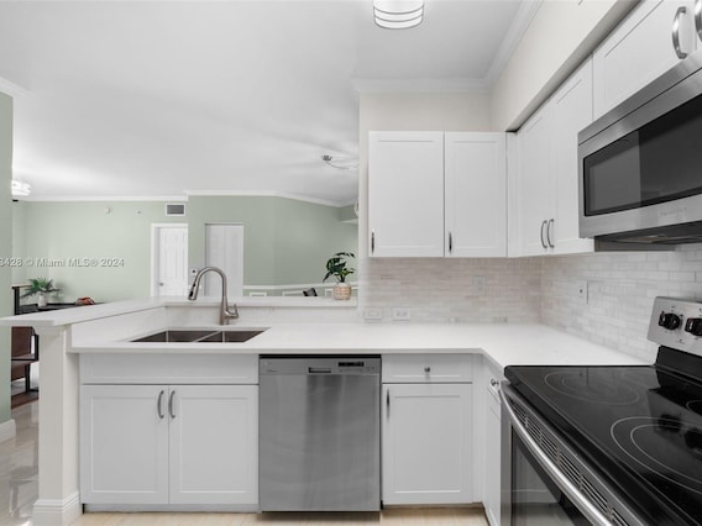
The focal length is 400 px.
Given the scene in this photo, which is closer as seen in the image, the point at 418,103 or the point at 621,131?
the point at 621,131

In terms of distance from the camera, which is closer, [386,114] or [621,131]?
[621,131]

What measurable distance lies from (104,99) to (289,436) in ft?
9.46

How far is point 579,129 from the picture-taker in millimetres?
1495

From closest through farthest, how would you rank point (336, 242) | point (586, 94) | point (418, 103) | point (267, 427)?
1. point (586, 94)
2. point (267, 427)
3. point (418, 103)
4. point (336, 242)

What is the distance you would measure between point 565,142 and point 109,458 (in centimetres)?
253

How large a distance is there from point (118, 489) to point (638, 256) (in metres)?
2.59

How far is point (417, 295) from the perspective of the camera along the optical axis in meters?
2.68

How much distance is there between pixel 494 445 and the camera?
1.71 meters

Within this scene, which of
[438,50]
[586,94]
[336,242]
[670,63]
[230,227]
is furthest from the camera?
[336,242]

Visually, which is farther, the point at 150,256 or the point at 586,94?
the point at 150,256

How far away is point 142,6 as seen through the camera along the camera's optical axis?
6.52 ft

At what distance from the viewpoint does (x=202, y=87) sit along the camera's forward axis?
287 cm

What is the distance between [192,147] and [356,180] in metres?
2.38

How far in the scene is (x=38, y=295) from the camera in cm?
775

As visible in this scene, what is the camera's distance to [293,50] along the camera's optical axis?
234 centimetres

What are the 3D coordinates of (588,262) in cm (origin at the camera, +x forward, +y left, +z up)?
(198, -120, 0)

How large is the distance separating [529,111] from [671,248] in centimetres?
99

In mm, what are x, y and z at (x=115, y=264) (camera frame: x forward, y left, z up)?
(7724, 4460, -35)

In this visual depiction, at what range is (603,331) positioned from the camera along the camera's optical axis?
1.85 m

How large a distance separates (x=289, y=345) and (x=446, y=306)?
117cm

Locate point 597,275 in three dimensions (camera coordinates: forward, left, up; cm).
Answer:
(190, -119, -6)

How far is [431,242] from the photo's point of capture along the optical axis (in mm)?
2336
